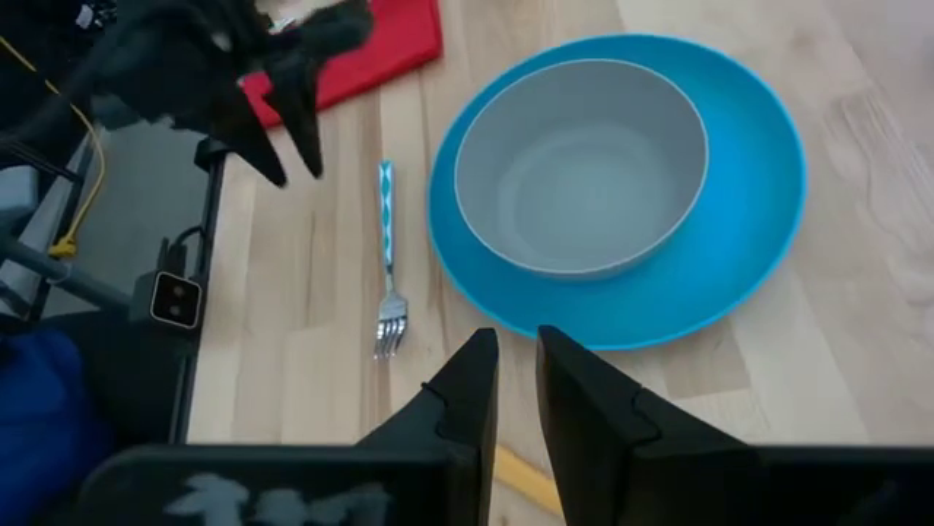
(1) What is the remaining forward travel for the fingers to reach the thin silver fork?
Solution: 23.6 cm.
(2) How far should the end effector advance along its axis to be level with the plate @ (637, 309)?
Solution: 17.7 cm.
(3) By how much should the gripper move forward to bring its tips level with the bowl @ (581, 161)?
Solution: 26.9 cm.
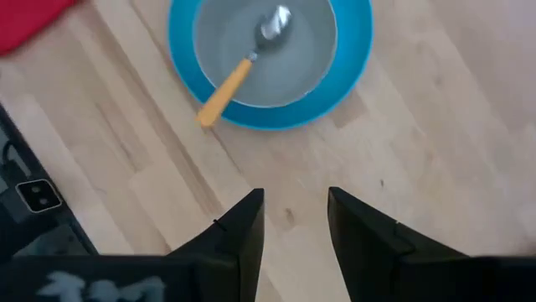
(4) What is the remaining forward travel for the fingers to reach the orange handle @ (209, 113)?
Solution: 18.1 cm.
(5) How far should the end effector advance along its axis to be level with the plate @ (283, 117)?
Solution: 23.7 cm.
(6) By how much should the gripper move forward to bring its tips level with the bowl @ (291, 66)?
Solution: 27.0 cm.
